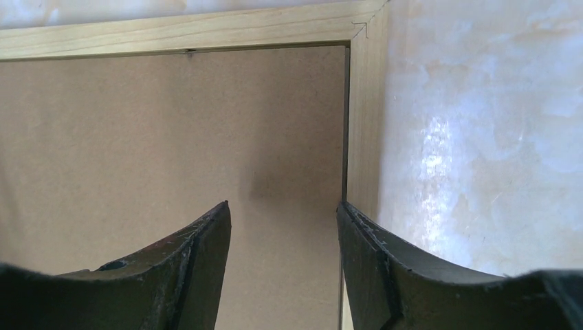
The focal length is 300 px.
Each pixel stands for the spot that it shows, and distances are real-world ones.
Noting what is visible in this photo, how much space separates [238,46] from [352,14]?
57 mm

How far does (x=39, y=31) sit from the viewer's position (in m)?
0.17

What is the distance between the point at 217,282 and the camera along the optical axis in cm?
12.1

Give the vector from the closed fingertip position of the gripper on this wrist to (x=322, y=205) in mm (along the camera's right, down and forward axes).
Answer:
(20, 0, 10)

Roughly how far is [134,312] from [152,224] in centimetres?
14.4

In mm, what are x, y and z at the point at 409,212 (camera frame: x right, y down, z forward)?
(61, 24, 154)

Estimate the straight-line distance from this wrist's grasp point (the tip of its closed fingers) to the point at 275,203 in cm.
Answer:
1.6

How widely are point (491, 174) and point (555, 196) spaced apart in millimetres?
30

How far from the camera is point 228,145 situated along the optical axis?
0.16 m

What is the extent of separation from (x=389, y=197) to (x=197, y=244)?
10.1 centimetres

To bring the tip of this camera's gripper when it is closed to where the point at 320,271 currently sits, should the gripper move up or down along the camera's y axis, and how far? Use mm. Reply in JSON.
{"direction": "down", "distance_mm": 38}

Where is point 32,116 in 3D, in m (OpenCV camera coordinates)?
(-0.169, -0.033, 0.191)

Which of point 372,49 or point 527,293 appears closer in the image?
point 527,293

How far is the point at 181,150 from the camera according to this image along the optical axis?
0.17m

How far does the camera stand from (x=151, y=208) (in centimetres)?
18.5

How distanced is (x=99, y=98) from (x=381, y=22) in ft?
0.54

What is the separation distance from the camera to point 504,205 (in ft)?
0.47

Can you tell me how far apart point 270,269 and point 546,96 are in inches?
6.34

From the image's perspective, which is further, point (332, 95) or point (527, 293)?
point (332, 95)

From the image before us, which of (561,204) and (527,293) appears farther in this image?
(561,204)

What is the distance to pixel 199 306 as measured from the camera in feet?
0.32

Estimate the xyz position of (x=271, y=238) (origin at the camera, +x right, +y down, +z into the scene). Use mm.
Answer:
(-12, 41, 170)

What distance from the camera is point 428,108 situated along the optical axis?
140 mm

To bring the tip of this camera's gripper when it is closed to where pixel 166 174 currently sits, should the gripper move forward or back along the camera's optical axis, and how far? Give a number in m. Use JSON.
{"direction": "forward", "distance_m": 0.028}

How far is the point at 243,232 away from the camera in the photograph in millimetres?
173
